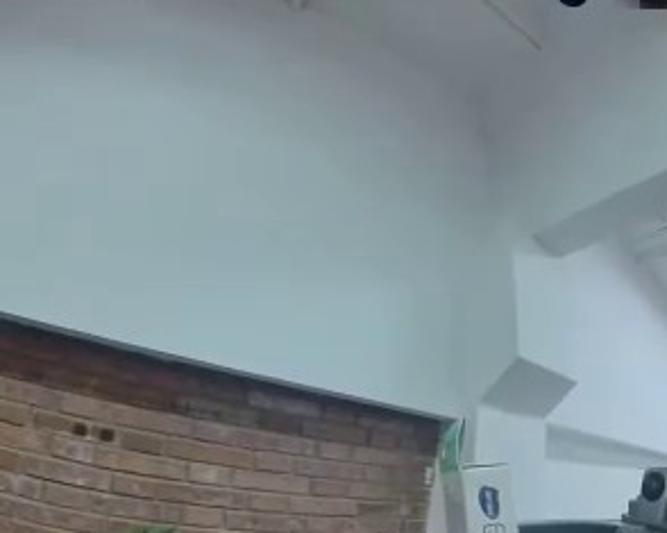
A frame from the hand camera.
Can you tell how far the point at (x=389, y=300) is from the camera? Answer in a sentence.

In this image, the depth of the point at (x=389, y=300) is roughly 1118 millimeters.

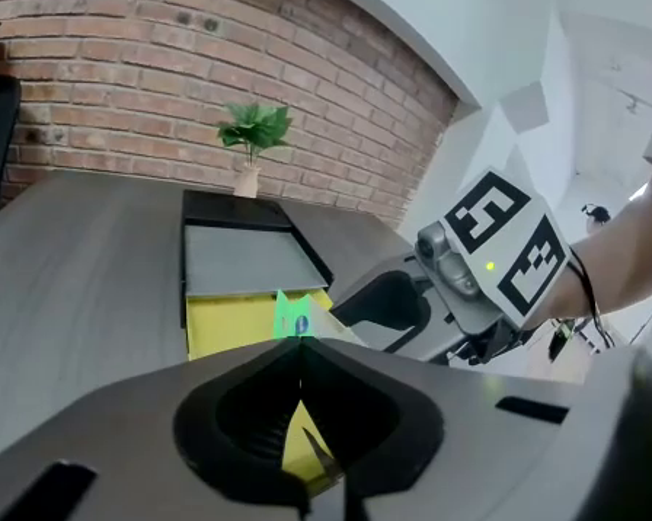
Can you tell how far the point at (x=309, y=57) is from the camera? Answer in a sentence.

In this image, the depth of the point at (x=309, y=57) is roughly 484 millimeters.

